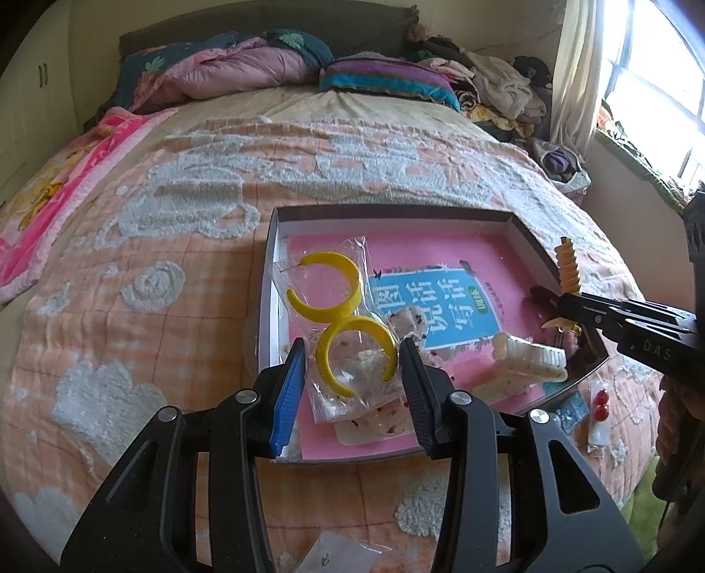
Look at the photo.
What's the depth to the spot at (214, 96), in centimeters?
Estimated at 84.0 cm.
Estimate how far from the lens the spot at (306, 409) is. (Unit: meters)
Looks like 0.167 m.
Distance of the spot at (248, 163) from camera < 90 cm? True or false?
True
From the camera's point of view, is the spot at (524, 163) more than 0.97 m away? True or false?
False
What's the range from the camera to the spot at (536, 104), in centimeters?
Maybe 116.6 cm.
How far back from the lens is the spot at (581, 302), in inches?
5.6 in or so.
